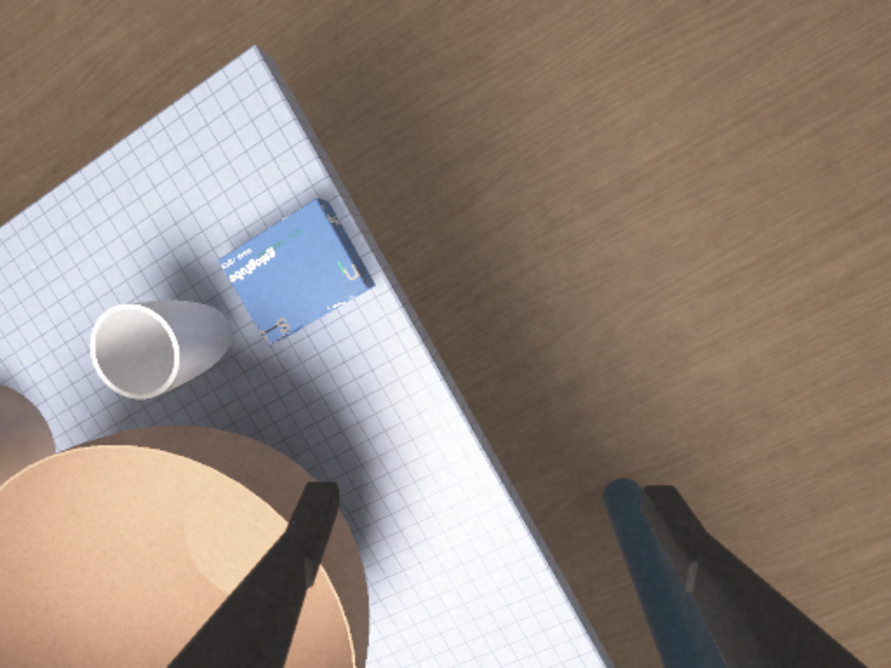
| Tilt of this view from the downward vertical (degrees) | 12 |
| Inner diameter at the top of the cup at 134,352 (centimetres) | 5.1 |
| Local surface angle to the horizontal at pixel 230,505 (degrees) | 0 |
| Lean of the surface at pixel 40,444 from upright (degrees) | 0 |
